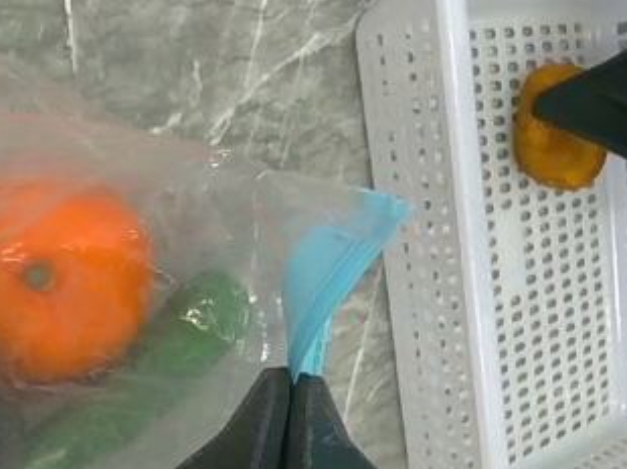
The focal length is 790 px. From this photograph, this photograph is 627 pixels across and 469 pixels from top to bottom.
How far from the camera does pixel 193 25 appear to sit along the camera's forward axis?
0.348m

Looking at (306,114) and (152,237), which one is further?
(306,114)

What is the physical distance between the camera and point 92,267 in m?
0.274

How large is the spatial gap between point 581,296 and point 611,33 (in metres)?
0.163

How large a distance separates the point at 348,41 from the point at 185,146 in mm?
106

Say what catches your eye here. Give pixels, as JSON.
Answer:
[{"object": "green chili", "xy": [146, 370]}, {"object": "zipper", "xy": [330, 267]}]

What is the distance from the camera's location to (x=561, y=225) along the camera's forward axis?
485mm

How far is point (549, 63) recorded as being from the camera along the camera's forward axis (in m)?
0.445

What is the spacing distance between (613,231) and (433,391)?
8.50 inches

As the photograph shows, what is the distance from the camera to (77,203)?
28.0cm

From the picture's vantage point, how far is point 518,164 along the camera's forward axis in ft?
1.470

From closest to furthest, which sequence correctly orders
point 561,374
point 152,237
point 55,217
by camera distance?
point 55,217
point 152,237
point 561,374

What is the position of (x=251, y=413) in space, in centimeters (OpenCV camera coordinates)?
(-0.9, 2.7, 11.8)

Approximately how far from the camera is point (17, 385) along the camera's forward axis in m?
0.281

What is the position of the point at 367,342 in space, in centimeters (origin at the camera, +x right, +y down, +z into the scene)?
(2.8, 5.6, 40.6)

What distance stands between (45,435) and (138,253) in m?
0.079

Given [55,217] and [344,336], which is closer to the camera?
[55,217]

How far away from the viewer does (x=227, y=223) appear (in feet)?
1.156
